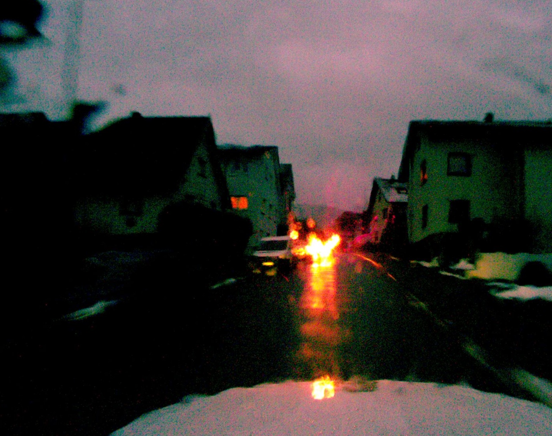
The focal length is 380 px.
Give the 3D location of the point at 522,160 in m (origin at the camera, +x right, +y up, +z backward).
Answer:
(13.23, 3.13, -18.59)

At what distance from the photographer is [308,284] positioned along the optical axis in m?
13.1

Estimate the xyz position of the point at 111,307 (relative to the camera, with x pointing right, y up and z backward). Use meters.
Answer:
(-2.09, -1.16, -5.36)

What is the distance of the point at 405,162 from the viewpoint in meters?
29.2

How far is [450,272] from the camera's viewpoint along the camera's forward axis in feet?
44.3

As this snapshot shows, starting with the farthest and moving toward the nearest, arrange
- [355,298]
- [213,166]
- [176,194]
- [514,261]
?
[213,166] → [176,194] → [514,261] → [355,298]

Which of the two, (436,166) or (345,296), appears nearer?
(345,296)

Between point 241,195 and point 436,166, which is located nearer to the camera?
point 436,166

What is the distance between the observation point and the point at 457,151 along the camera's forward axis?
68.3 ft

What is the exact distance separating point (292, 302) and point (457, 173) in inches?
623

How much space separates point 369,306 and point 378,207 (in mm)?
48917

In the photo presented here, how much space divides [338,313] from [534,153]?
17465 millimetres

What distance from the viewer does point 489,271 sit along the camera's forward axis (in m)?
11.8

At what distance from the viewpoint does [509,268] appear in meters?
11.8

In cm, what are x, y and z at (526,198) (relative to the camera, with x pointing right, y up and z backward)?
(1331, 111, -1827)

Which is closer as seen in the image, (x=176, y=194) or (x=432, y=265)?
(x=432, y=265)

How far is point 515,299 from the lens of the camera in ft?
24.4

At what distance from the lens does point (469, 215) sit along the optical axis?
66.9 feet

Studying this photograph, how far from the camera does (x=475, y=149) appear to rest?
20.6 metres

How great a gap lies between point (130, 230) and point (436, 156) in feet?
55.0

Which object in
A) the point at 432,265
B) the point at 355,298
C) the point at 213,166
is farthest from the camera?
the point at 213,166

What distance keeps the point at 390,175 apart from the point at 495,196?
3675 centimetres

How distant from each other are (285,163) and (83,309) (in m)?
60.1
